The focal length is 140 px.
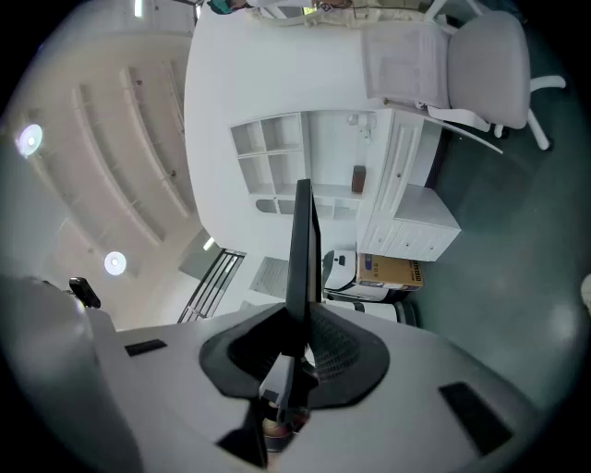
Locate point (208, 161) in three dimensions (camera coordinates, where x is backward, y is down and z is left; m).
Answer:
(-1.553, -0.998, 1.195)

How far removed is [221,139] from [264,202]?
910 millimetres

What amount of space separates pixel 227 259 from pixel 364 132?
363.7 cm

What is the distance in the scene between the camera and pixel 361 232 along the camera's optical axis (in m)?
1.083

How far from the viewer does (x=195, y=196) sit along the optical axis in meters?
2.179

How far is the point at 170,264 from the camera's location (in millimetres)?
3314

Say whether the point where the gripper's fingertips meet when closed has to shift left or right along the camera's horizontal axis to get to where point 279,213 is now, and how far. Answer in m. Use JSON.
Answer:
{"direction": "left", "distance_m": 0.196}

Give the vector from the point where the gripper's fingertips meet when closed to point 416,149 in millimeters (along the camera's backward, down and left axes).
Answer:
(-377, -468, -575)

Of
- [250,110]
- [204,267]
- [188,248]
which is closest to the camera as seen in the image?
[250,110]

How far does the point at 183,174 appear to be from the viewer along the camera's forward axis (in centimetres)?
361.0

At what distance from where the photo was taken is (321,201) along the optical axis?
1.563 meters

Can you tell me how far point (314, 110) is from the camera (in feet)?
2.533

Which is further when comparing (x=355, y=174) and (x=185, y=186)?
(x=185, y=186)

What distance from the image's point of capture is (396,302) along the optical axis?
1255 millimetres

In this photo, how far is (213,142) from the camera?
1336mm

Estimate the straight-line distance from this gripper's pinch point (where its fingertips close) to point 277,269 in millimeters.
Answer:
2972

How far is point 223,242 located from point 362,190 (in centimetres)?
309.6

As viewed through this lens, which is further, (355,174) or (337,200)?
(337,200)

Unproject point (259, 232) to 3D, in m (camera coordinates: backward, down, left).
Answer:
(-2.317, -0.057, 0.636)

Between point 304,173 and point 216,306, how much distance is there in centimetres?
307.1

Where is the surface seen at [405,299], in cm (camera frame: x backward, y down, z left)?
(-132.9, 76.3, -128.8)

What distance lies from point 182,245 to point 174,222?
1.347 metres

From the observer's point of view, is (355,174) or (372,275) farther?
(372,275)

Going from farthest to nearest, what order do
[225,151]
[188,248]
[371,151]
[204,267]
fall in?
[188,248]
[204,267]
[225,151]
[371,151]

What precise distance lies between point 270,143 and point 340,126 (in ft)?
2.043

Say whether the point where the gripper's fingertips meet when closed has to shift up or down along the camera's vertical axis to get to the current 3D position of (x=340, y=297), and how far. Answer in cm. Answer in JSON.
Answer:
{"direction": "down", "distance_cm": 80.3}

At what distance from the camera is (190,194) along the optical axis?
4039 millimetres
